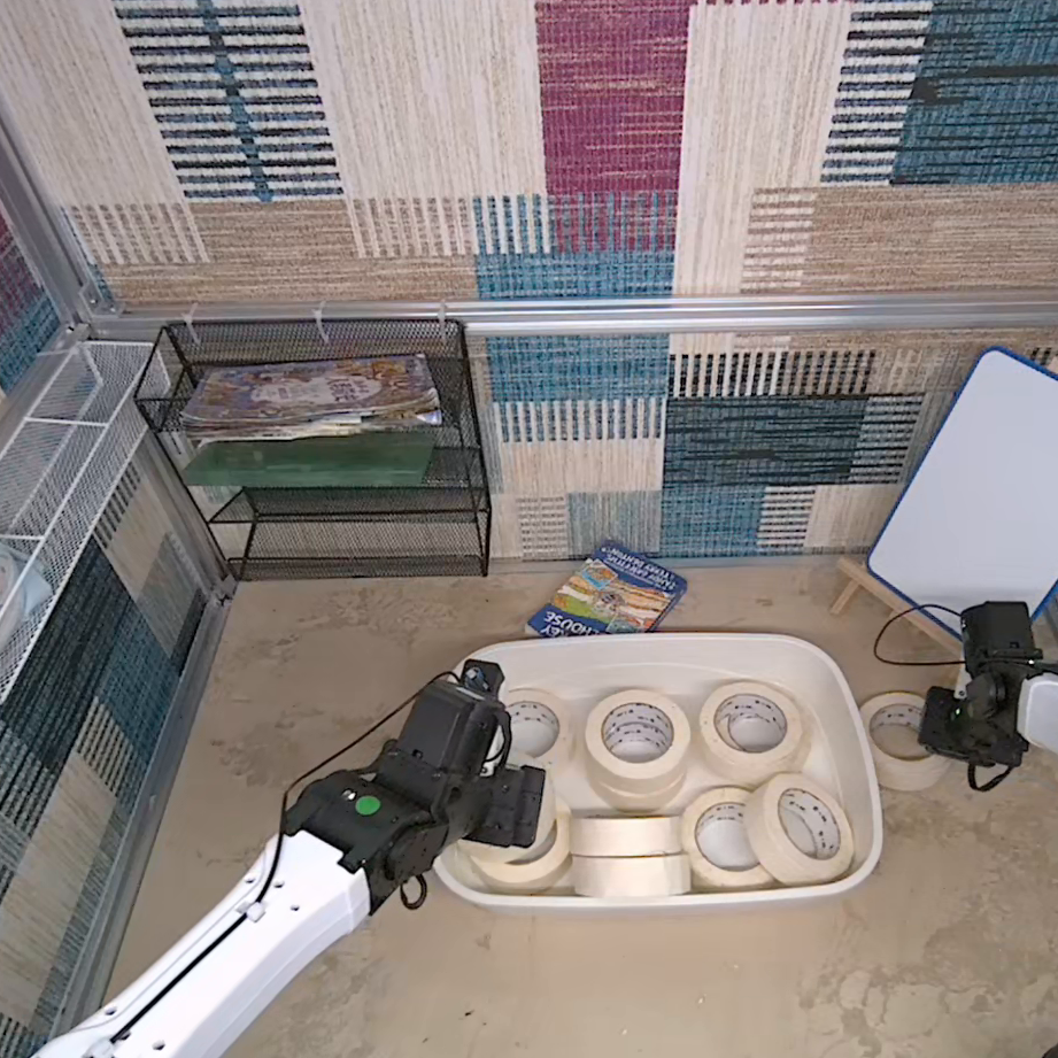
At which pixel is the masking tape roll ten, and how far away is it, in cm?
(798, 832), 95.9 cm
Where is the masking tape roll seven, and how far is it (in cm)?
(622, 834), 88.2 cm
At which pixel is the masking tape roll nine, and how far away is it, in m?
(718, 852), 0.943 m
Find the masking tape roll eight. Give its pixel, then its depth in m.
(593, 873), 0.852 m
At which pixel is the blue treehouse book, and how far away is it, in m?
(614, 589), 1.169 m
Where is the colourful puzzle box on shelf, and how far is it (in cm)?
(240, 398), 86.0 cm
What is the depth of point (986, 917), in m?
0.909
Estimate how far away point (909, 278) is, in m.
0.964
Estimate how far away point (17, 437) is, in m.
0.810
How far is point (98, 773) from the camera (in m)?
0.981
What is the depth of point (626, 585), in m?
1.176
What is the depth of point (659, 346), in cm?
102.8
